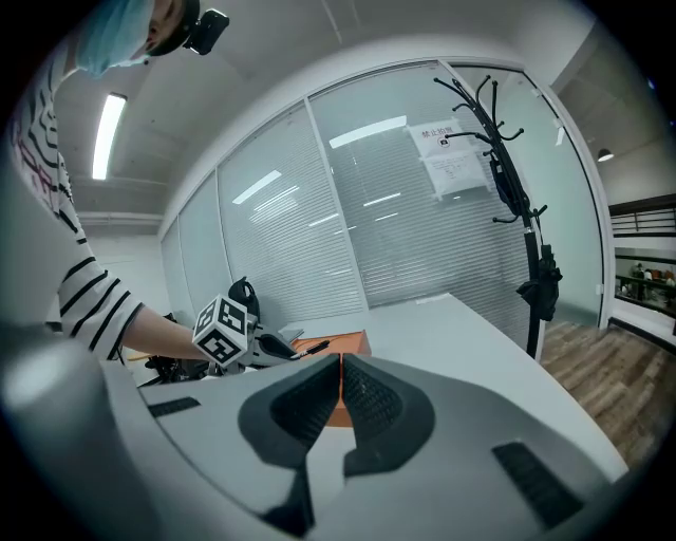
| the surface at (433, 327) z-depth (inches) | 19.4 |
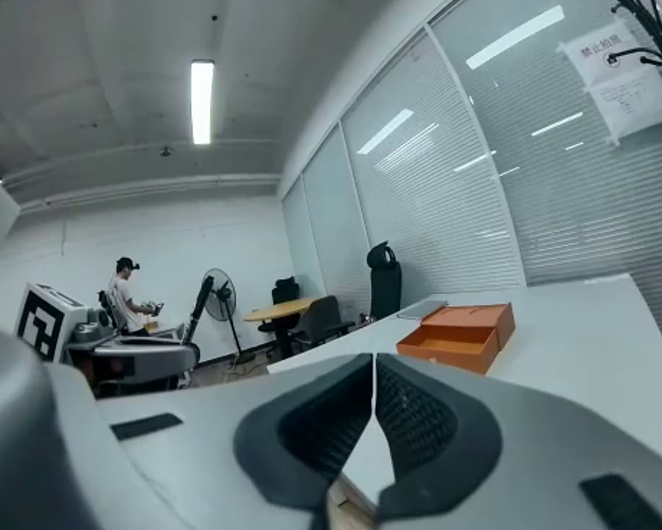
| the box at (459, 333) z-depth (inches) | 20.7 |
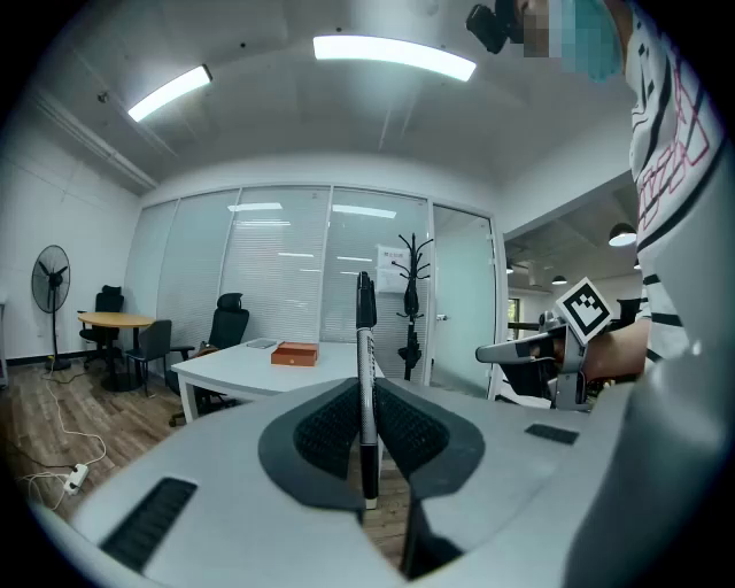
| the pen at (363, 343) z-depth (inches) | 4.5 |
